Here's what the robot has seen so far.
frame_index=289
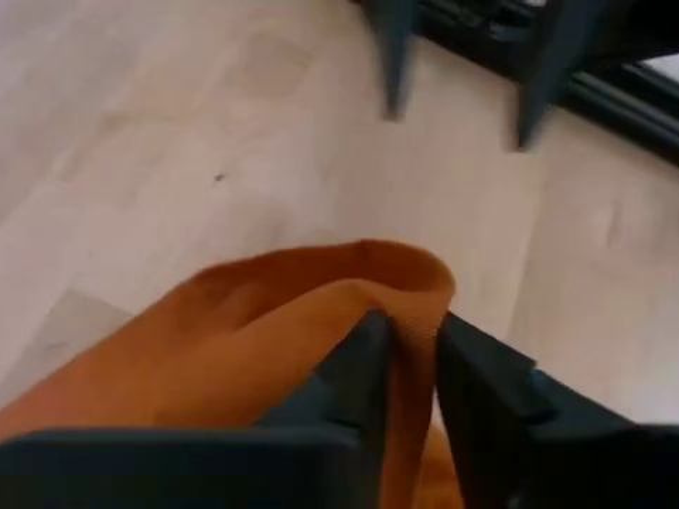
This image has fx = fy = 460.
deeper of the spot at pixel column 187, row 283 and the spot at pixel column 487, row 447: the spot at pixel column 187, row 283
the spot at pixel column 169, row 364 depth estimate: 8.3 in
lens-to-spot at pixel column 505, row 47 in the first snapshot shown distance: 15.1 in
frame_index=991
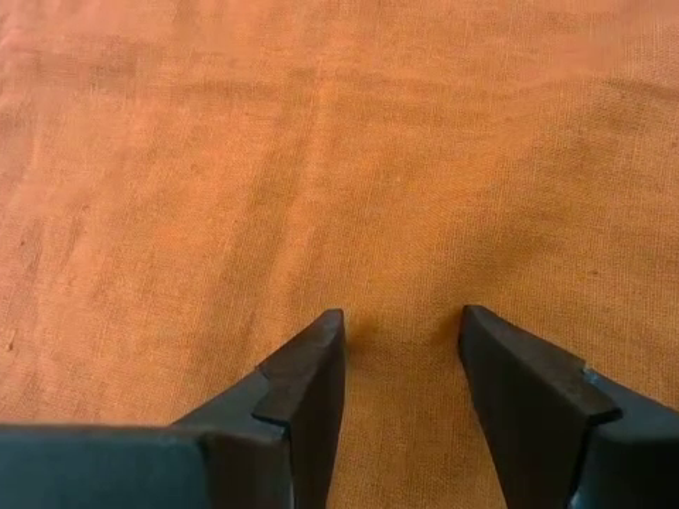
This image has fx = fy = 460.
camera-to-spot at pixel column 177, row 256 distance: 5.4 in
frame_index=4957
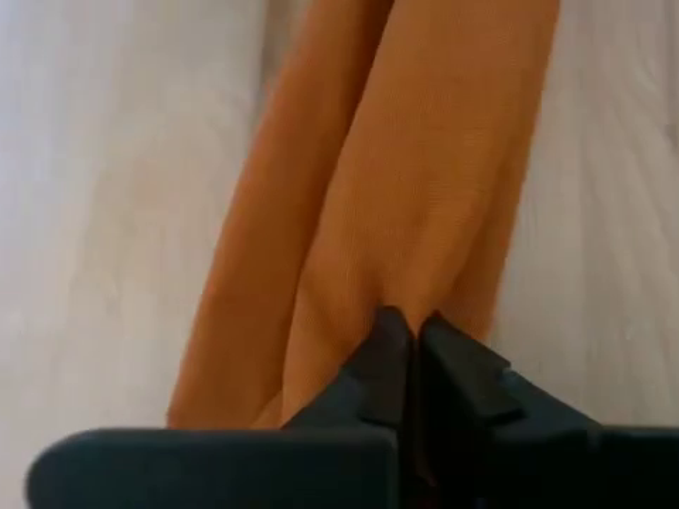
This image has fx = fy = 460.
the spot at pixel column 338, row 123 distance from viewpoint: 5.0 in
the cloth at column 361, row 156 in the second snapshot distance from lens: 5.1 in
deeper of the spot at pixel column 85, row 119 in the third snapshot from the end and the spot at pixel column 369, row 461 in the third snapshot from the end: the spot at pixel column 85, row 119 in the third snapshot from the end
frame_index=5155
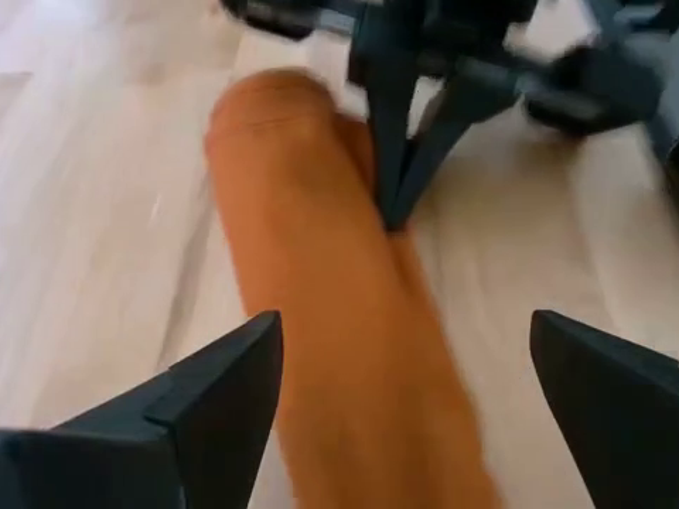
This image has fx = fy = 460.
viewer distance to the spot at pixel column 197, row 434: 2.6 in
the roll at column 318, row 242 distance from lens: 7.6 in
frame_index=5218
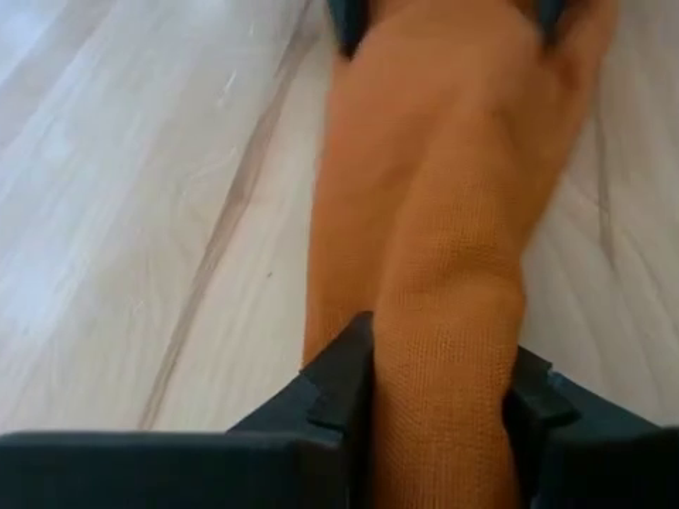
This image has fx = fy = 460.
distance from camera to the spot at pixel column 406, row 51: 5.7 in
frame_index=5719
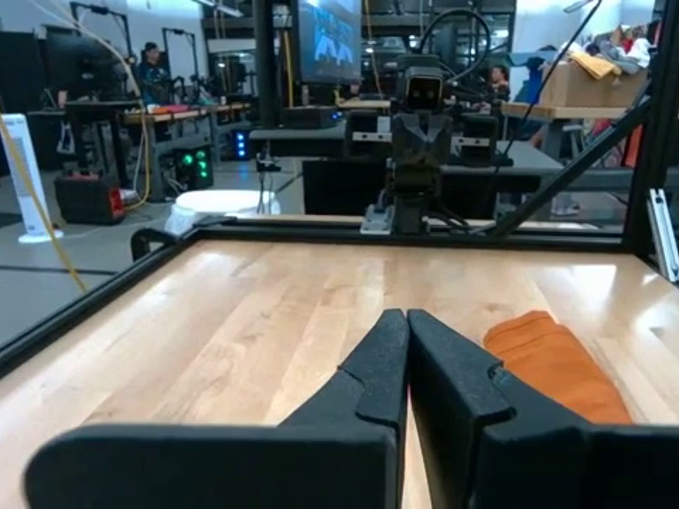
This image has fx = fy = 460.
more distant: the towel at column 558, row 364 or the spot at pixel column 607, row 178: the spot at pixel column 607, row 178
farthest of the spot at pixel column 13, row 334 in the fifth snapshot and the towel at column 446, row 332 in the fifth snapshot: the spot at pixel column 13, row 334 in the fifth snapshot
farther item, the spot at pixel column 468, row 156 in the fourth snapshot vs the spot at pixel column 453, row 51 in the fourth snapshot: the spot at pixel column 468, row 156 in the fourth snapshot
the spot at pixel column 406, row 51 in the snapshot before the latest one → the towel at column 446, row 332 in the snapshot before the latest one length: 3.9 in
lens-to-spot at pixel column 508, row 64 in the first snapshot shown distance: 14.9 in
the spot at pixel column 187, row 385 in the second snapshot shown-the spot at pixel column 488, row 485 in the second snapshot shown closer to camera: the spot at pixel column 488, row 485 in the second snapshot shown
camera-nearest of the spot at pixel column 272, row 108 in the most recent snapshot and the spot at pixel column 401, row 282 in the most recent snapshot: the spot at pixel column 401, row 282 in the most recent snapshot
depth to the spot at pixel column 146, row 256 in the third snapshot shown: 5.3 in
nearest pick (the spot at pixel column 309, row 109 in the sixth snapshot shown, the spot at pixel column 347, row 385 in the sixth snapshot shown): the spot at pixel column 347, row 385 in the sixth snapshot shown
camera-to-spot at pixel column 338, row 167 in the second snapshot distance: 5.1 in
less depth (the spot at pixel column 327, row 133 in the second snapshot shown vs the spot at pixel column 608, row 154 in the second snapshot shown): the spot at pixel column 608, row 154 in the second snapshot shown
